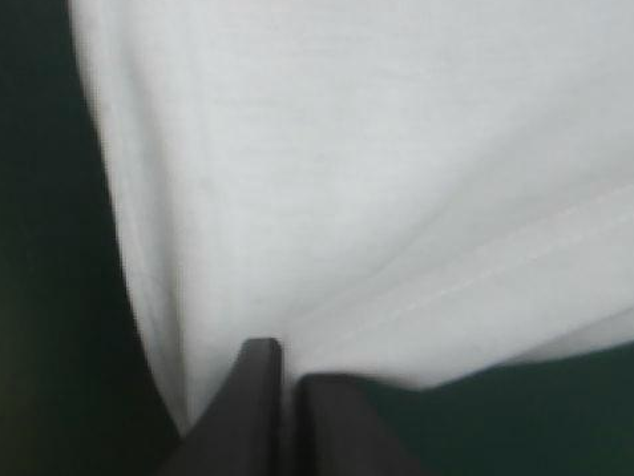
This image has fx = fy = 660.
> What's the camera depth reading for pixel (350, 431)? Tell me briefly.
Measured from the camera, pixel (350, 431) is 3.4 inches away.
> Find the depth of pixel (251, 438). Tell me briefly.
The camera sees pixel (251, 438) at a depth of 3.3 inches.
> Along the viewing direction, how far away is pixel (305, 358)? Tell me briefly.
The distance between the lens and pixel (305, 358) is 4.3 inches.
> Estimate how far from the lens pixel (278, 403) is. Tell me briefly.
In camera coordinates, pixel (278, 403) has a depth of 4.1 inches.
